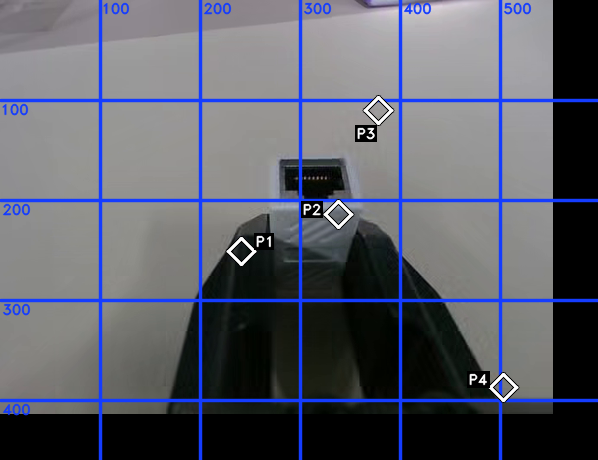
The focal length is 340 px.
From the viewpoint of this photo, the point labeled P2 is 7.3 centimetres away.
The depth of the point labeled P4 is 7.8 centimetres.
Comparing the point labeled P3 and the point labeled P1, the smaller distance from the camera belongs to the point labeled P1.
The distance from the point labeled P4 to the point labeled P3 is 11.4 centimetres.
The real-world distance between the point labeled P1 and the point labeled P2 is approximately 2.2 centimetres.
